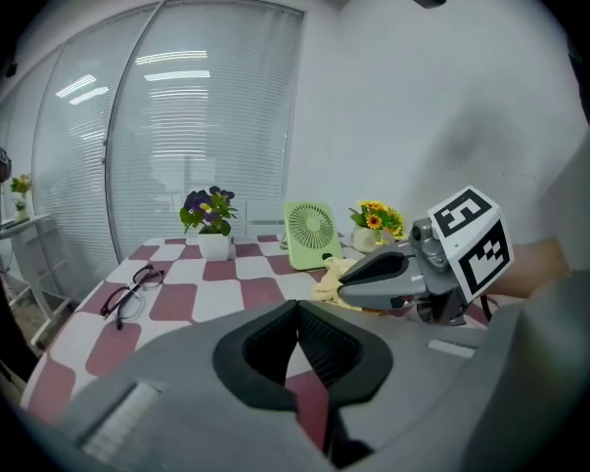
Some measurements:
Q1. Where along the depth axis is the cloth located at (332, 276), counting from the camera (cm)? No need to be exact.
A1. 20 cm.

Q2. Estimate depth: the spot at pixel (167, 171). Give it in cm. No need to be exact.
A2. 58 cm.

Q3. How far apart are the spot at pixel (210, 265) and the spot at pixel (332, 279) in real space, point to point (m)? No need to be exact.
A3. 0.24 m.

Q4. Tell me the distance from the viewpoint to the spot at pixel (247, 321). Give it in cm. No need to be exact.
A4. 8 cm.

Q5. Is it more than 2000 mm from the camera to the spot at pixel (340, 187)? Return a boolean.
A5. False

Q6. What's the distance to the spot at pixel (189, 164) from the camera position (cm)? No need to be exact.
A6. 61 cm.

